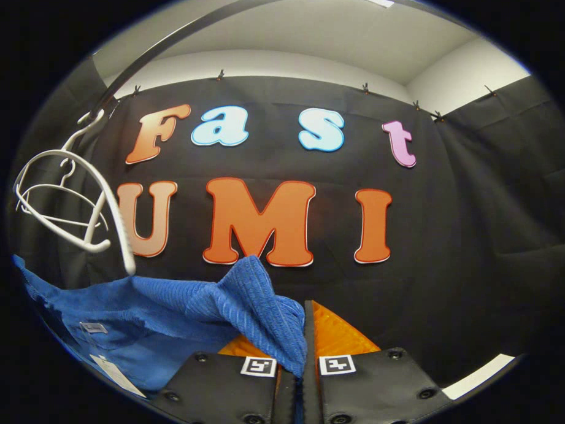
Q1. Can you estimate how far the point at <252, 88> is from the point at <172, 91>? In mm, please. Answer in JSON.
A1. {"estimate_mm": 459}

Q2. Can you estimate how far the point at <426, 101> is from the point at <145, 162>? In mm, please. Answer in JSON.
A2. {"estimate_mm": 2665}

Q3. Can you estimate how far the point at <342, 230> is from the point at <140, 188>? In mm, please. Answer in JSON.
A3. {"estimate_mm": 805}

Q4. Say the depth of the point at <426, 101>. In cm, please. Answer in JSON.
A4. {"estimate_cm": 147.8}

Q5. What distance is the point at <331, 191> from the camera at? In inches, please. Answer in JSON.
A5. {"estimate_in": 26.8}

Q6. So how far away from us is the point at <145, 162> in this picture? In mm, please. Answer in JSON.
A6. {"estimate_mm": 659}

